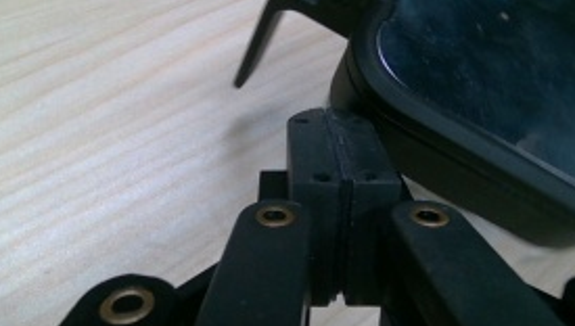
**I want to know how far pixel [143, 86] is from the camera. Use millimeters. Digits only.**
181

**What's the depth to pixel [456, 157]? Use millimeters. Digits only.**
86

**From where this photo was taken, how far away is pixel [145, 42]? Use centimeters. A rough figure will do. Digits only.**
19

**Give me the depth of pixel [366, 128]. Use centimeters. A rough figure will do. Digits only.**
9

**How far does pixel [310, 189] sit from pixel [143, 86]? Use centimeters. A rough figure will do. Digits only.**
12

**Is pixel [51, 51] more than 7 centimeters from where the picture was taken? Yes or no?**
Yes.

